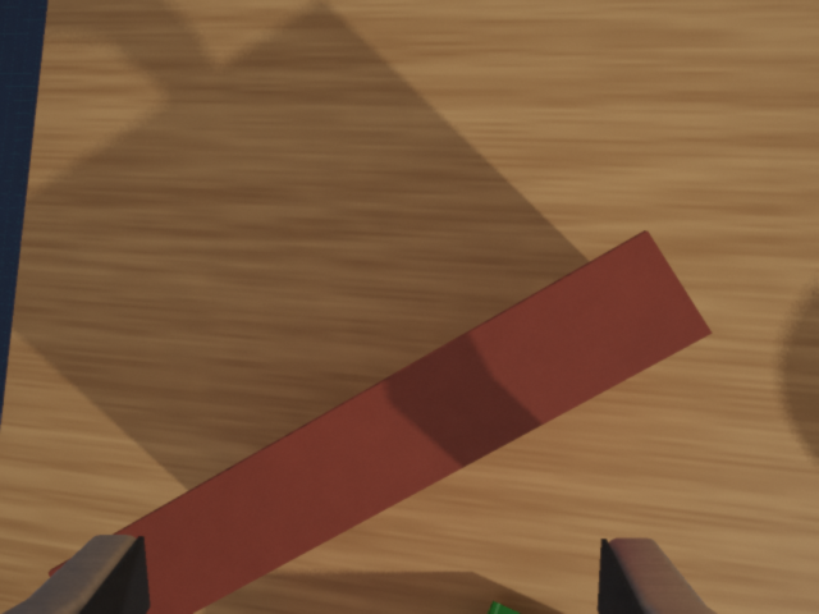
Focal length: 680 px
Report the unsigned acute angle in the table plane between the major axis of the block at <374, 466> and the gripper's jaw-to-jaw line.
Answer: Approx. 29°.
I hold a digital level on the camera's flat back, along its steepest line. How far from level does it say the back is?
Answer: Approx. 12°.
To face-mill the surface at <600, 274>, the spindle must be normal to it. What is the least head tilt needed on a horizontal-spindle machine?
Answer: Approx. 90°.
